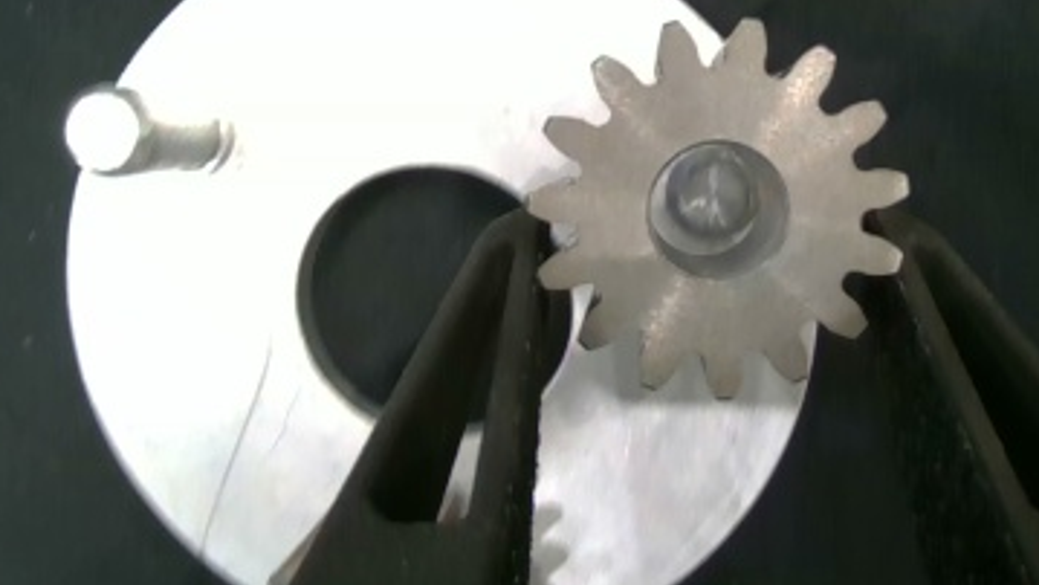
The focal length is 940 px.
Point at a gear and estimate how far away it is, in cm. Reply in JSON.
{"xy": [716, 201], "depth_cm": 10.3}
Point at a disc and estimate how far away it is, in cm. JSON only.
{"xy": [395, 39], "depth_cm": 16.4}
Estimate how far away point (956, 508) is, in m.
0.088
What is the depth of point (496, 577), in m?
0.072
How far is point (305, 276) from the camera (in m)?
0.174
